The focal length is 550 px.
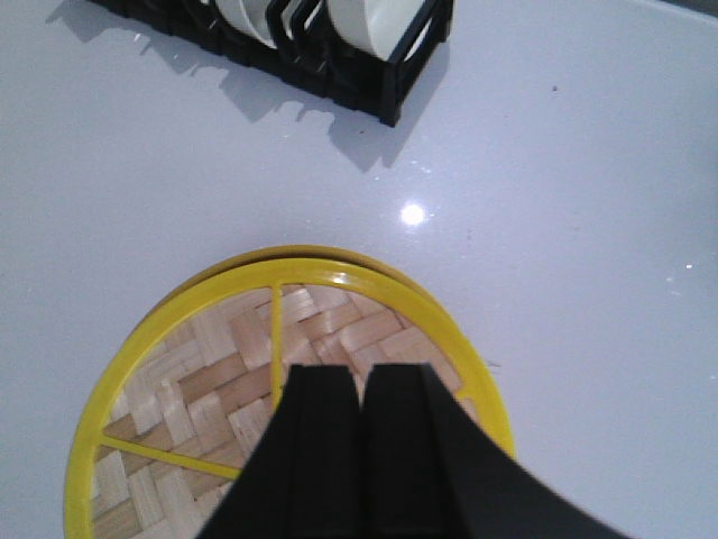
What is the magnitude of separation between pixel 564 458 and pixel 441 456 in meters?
0.359

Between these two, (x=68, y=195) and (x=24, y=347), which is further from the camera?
(x=68, y=195)

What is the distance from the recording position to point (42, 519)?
41.0cm

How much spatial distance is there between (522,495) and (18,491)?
465 mm

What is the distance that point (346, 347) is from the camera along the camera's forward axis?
0.902 feet

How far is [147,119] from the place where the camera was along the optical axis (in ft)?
1.728

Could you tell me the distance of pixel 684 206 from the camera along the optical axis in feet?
1.506

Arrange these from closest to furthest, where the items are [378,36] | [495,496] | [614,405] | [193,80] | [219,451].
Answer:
1. [495,496]
2. [219,451]
3. [614,405]
4. [378,36]
5. [193,80]

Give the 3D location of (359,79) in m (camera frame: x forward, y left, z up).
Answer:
(0.497, -0.004, 0.159)

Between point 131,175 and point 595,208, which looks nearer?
point 595,208

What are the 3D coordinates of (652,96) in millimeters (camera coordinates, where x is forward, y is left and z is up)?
(500, -266, 144)

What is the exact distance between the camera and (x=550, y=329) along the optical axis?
42.9 cm

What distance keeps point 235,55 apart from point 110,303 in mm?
260

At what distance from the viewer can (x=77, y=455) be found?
10.75 inches

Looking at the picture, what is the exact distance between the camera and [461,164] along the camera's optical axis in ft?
1.599

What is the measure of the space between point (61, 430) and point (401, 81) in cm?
39.0

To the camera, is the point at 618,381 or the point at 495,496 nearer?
the point at 495,496

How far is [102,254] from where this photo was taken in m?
0.478

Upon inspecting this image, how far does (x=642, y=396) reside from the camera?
1.332 feet

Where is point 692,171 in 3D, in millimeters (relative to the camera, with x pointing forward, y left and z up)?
(470, -284, 72)

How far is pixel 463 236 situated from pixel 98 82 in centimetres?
38.6

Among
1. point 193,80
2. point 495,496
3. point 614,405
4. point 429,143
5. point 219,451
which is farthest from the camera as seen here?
point 193,80

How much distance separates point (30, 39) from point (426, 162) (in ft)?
1.409
